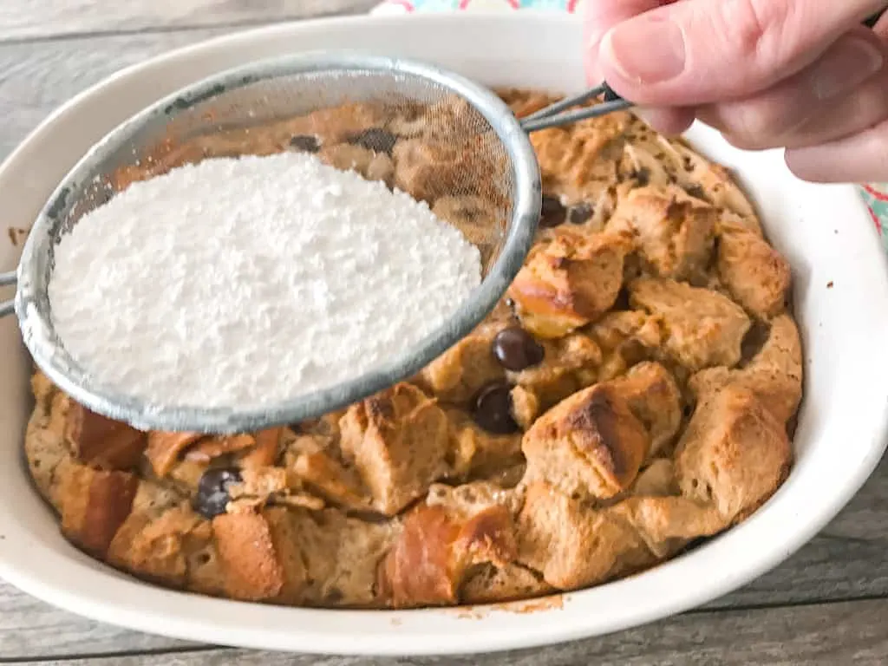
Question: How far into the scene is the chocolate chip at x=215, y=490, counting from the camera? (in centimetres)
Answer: 33.4

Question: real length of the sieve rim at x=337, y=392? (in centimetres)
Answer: 13.0

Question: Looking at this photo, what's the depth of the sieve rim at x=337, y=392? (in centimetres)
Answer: 30.2

